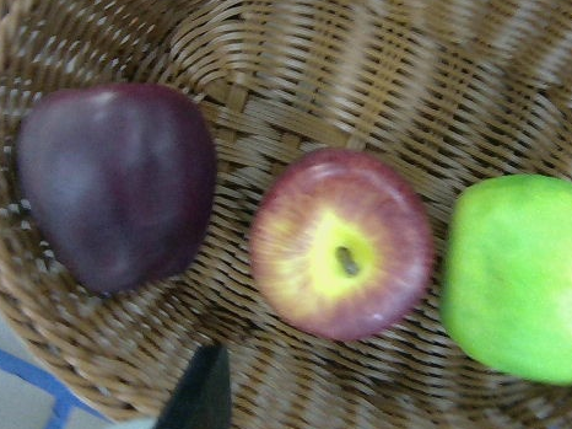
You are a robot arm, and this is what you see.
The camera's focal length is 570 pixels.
Q: The dark maroon apple at (115, 157) — how much sideways and how much up or down to line up, in centimetres?
A: 10.0 to the left / 5.2 up
Q: What is the remaining forward travel for the fingers to reach the dark maroon apple at (115, 157), in centimetres?
A: 5.3
